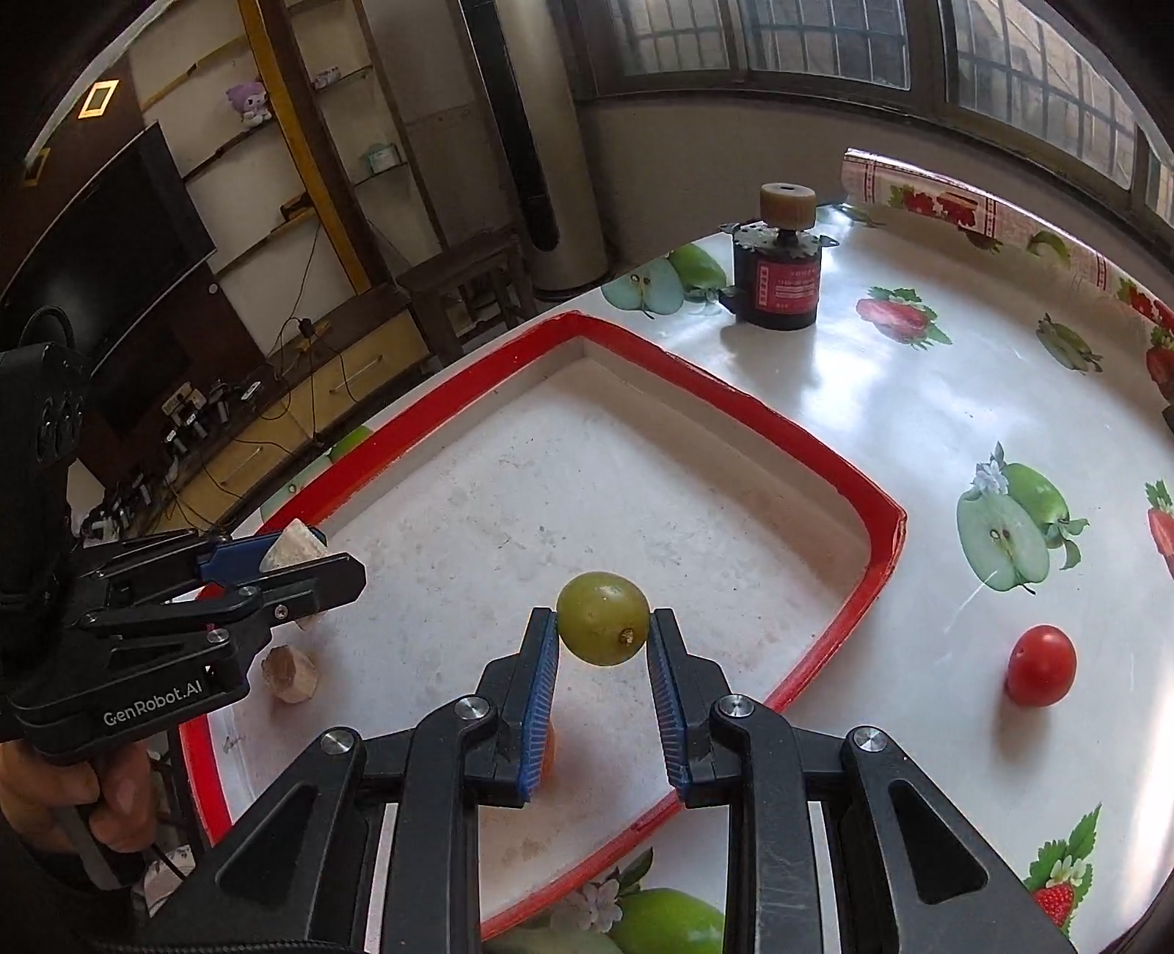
Suppose a bug flipped the camera feed horizontally. Would the green fruit seen at x=601, y=610 then show up to the right or left of the small beige block seen at x=291, y=677? left
Want the small beige block seen at x=291, y=677 farther from the image centre? Push it from which side, left or right? right
